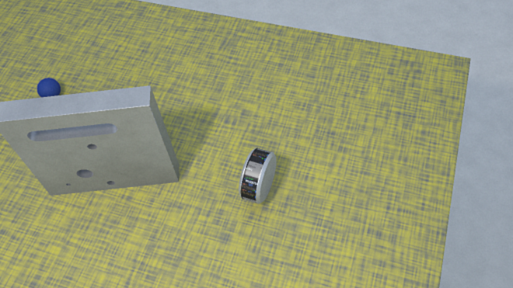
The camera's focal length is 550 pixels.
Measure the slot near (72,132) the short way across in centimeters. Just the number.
2.6

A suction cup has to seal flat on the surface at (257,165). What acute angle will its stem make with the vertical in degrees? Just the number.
7

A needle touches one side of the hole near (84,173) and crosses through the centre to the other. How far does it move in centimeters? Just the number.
2.6

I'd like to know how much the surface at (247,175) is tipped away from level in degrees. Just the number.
32

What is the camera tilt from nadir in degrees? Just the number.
33

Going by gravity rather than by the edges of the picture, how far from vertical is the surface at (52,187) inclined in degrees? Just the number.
0

